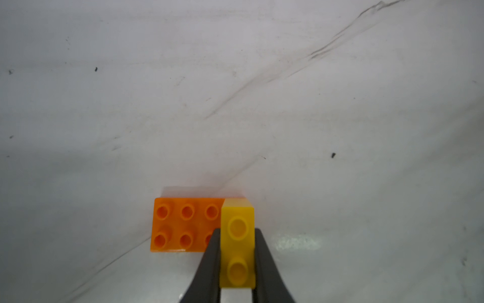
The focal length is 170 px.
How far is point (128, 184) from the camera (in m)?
0.12
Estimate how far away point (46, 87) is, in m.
0.14
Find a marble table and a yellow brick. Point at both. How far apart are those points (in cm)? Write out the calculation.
Marble table: at (261, 91), depth: about 14.2 cm
Yellow brick: at (237, 249), depth: about 7.8 cm
Offset in the image plane: about 8.9 cm
Depth offset = 14.2 - 7.8 = 6.4 cm
Straight-line distance = sqrt(offset in the image plane^2 + depth offset^2) = sqrt(8.9^2 + 6.4^2) = 11.0 cm
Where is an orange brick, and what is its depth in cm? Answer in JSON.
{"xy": [183, 225], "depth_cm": 10.7}
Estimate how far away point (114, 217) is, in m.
0.12
